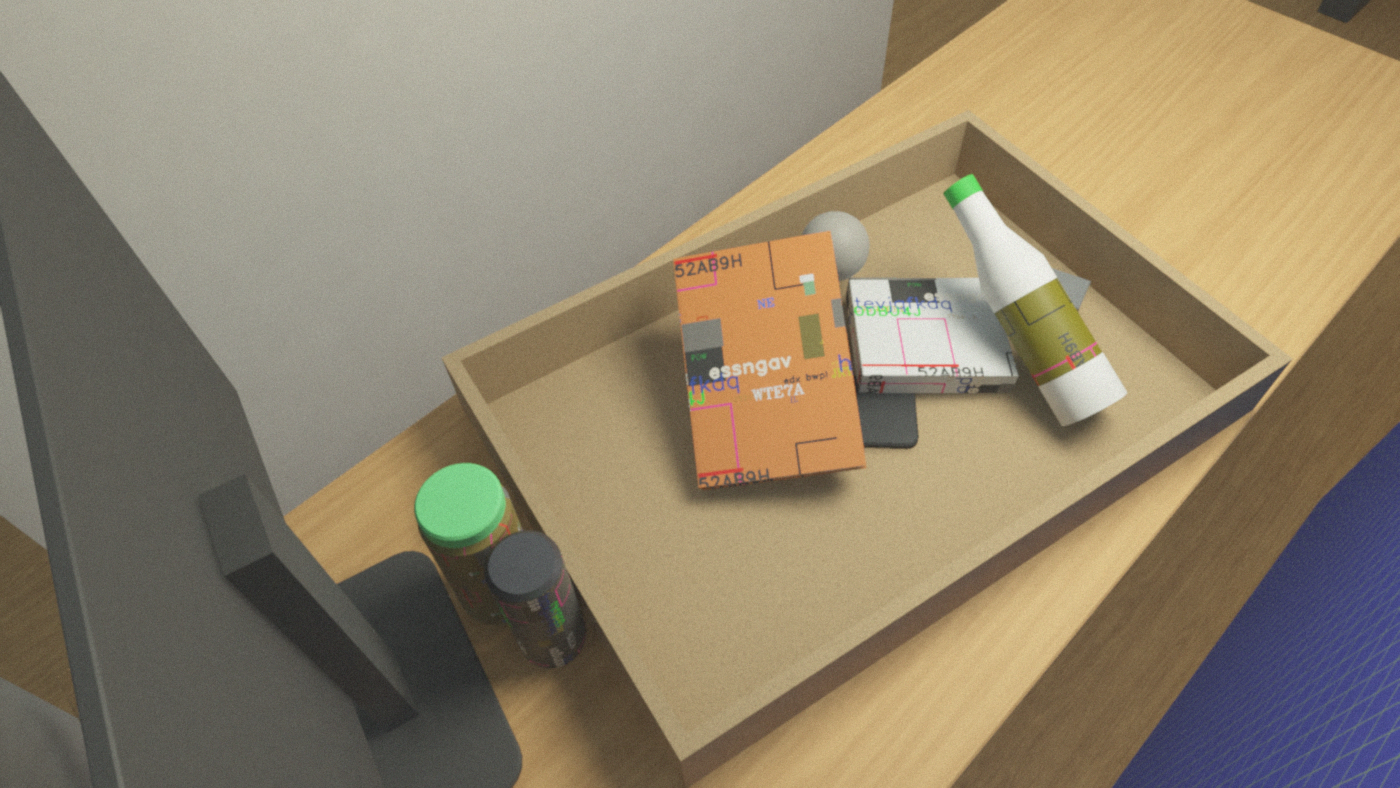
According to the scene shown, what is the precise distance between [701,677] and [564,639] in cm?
11.0

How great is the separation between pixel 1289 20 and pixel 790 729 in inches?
43.65

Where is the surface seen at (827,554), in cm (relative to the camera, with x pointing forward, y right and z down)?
(76.8, 10.5, 13.2)

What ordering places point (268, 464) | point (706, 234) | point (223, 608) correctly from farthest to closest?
point (268, 464)
point (706, 234)
point (223, 608)

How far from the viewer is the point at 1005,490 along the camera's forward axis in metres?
0.797

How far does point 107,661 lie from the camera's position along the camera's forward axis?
29.7 centimetres

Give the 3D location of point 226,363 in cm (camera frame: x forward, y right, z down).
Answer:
(107.5, -54.6, -3.5)

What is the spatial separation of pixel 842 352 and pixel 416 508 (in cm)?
36.2

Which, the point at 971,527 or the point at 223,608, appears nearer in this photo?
the point at 223,608

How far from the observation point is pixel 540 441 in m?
0.843

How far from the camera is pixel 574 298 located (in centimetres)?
84.6

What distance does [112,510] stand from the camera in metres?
0.367

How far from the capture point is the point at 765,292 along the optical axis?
2.639 ft

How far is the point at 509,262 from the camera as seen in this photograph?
1322 mm

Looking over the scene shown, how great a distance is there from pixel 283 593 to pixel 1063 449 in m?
0.631

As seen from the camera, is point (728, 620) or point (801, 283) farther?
point (801, 283)

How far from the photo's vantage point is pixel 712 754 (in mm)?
639

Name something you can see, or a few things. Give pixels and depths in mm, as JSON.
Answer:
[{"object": "can", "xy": [536, 598], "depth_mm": 618}, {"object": "box", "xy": [927, 337], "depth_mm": 855}]
